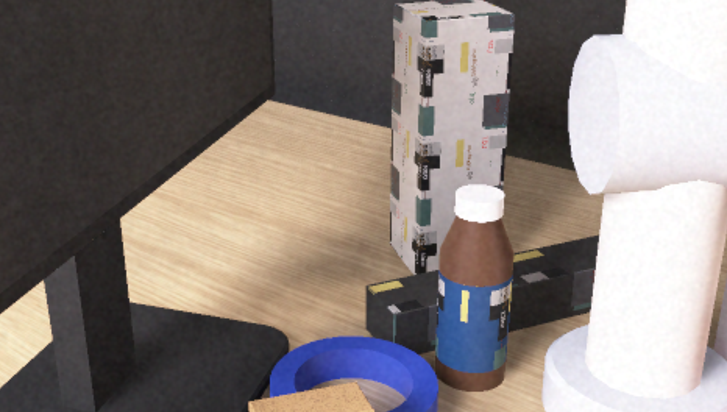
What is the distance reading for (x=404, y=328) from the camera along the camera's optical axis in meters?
0.645

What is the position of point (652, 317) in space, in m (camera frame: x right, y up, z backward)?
(0.163, -0.063, -0.539)

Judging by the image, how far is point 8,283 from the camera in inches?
17.67

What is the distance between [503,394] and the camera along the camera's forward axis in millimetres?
619

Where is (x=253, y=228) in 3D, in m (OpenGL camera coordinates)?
(-0.104, -0.021, -0.853)

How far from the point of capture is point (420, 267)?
755 mm

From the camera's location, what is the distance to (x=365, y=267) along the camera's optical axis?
78.2 centimetres

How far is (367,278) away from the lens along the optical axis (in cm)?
76.4

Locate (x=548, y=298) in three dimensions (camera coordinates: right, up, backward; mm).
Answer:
(135, -69, -694)

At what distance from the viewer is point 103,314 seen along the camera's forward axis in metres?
0.566

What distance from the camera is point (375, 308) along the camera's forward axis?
667 mm

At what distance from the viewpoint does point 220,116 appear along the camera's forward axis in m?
0.687
